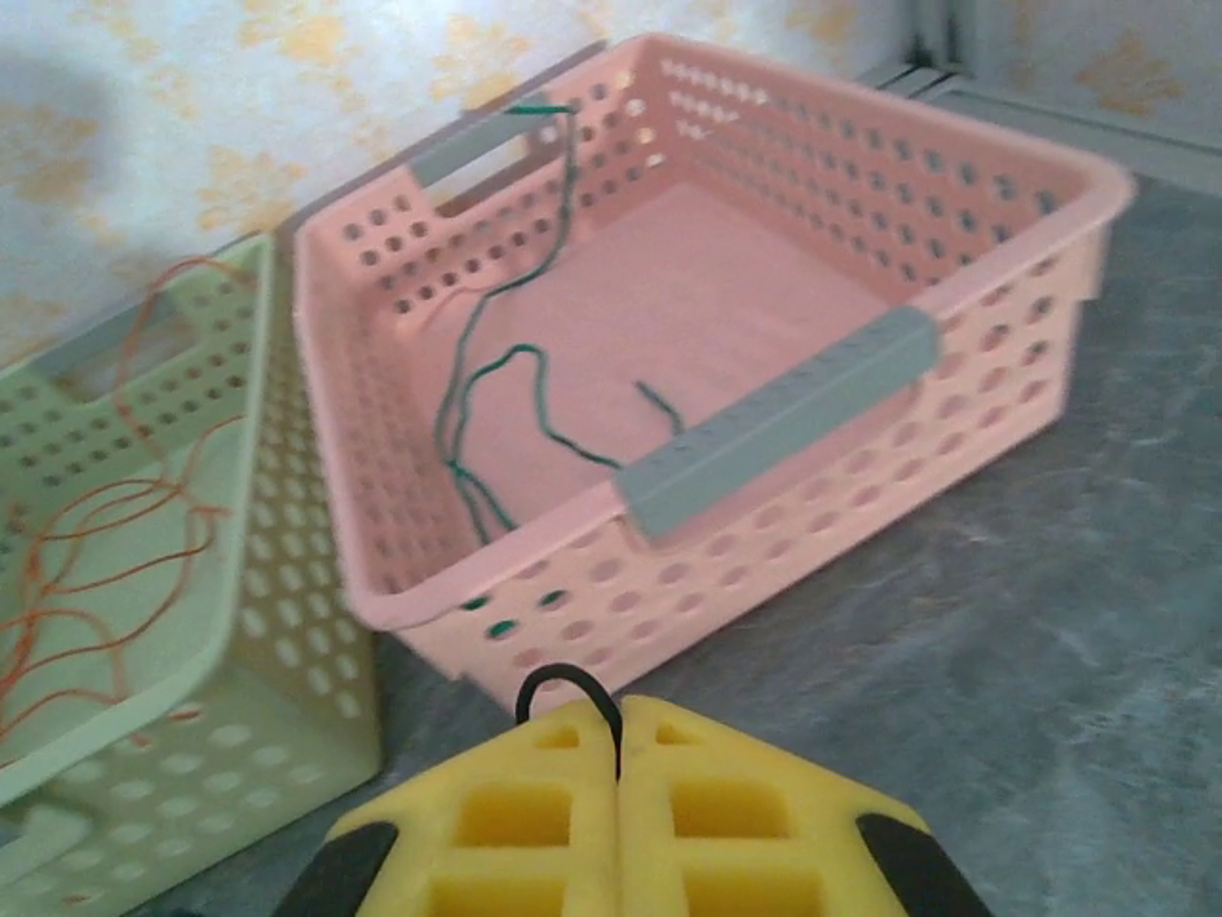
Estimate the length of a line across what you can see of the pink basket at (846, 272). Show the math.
Real size ≈ 20.7 cm
Edge pixels: (338, 527), (1000, 130)
Size in pixels = √((1000 - 338)² + (527 - 130)²) = 772 px
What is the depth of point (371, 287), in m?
0.396
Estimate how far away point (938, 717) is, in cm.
18.7
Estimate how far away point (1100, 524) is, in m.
0.206
